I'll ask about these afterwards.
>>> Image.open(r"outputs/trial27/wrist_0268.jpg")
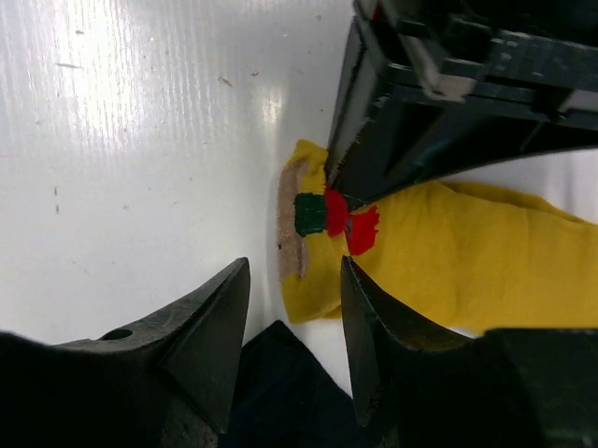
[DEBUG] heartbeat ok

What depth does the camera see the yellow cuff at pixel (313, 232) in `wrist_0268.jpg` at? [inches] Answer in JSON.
{"value_in": 6.1}
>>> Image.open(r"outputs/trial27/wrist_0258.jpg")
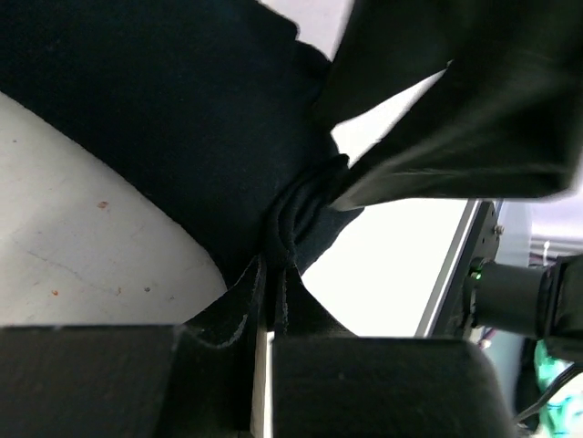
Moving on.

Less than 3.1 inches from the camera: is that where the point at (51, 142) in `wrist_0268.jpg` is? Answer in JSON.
{"value": false}
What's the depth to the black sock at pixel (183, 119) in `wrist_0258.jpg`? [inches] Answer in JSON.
{"value_in": 4.8}
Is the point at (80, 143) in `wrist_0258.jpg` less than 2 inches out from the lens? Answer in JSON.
{"value": false}
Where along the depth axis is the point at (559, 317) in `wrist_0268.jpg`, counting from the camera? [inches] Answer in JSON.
{"value_in": 8.2}
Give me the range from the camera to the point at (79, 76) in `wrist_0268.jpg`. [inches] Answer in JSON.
{"value_in": 6.1}
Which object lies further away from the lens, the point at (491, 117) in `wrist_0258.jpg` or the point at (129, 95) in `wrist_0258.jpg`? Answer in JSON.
{"value": "point at (129, 95) in `wrist_0258.jpg`"}
